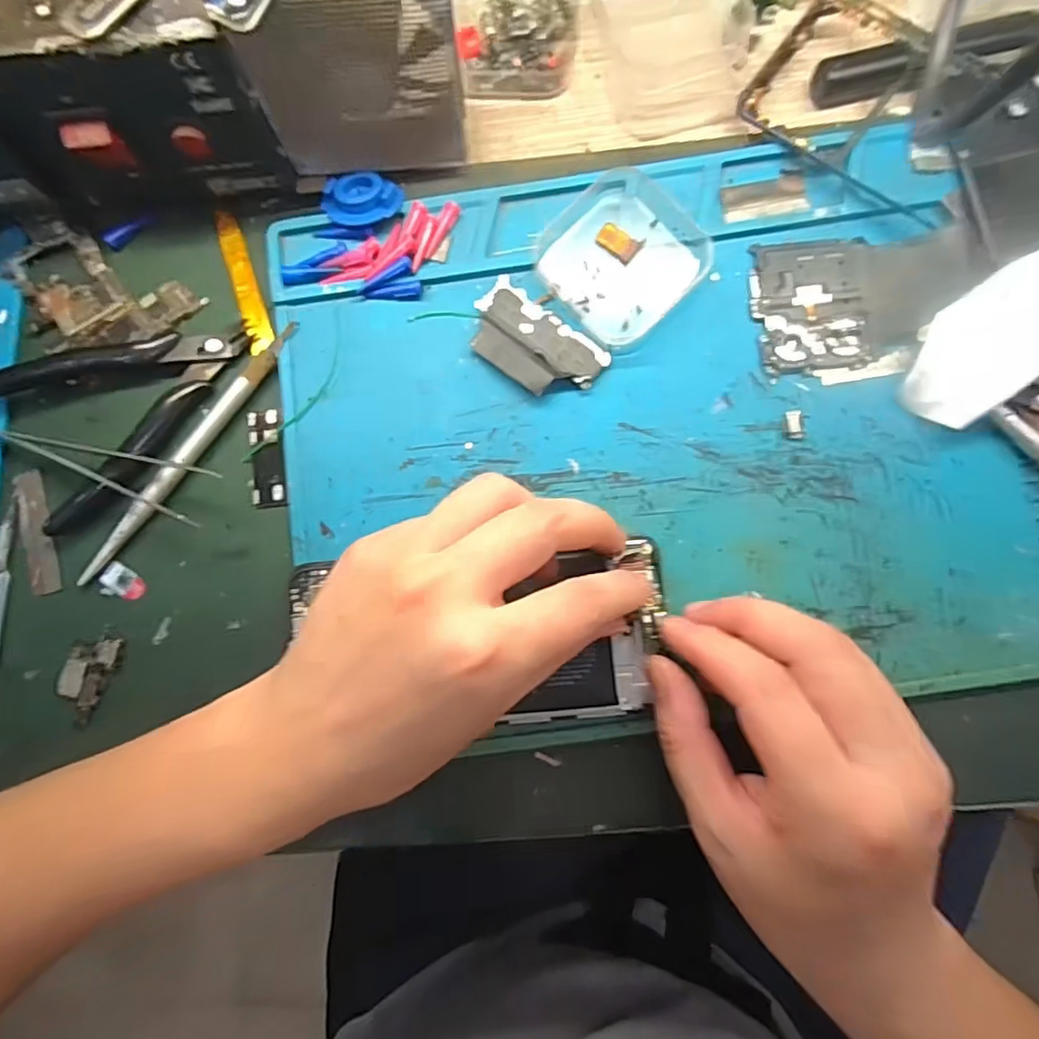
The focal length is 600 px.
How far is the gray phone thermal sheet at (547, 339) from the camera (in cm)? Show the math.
Edge pixels: (475, 302), (589, 385)
Actual size parallel to the image plane ~ 6.2 cm
Size in the image = sqrt((589 - 475)**2 + (385 - 302)**2) = 141 px
Depth = focal length * actual size / size in the image = 600 * 6.2 / 141 = 26.4 cm
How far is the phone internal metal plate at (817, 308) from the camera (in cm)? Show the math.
Edge pixels: (810, 242), (810, 373)
Actual size parallel to the image plane ~ 5.8 cm
Size in the image = 373 - 242 = 131 px
Depth = focal length * actual size / size in the image = 600 * 5.8 / 131 = 26.6 cm
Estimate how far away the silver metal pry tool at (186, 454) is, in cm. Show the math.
Edge pixels: (294, 323), (79, 586)
Actual size parallel to the image plane ~ 15.0 cm
Size in the image = sqrt((294 - 79)**2 + (586 - 323)**2) = 340 px
Depth = focal length * actual size / size in the image = 600 * 15.0 / 340 = 26.5 cm
